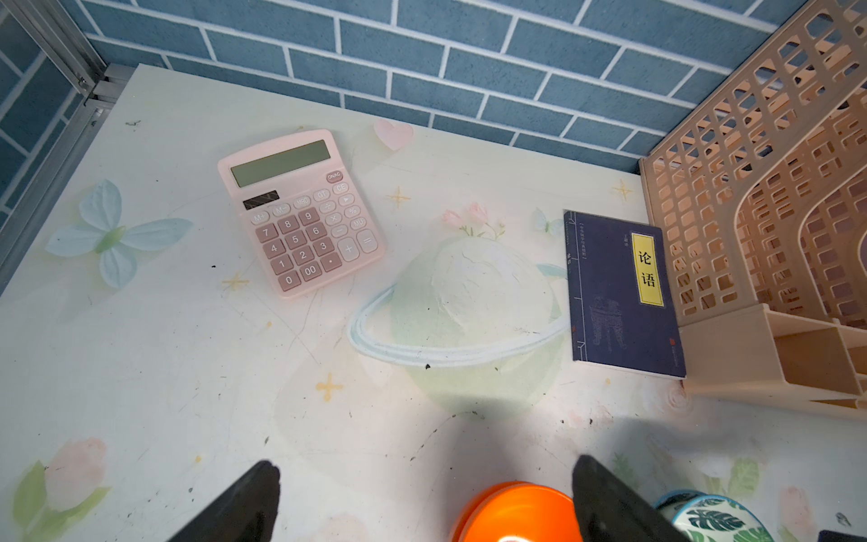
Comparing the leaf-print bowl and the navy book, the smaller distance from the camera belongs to the leaf-print bowl.
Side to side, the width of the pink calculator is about 4.6 inches.
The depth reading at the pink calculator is 12.1 inches.
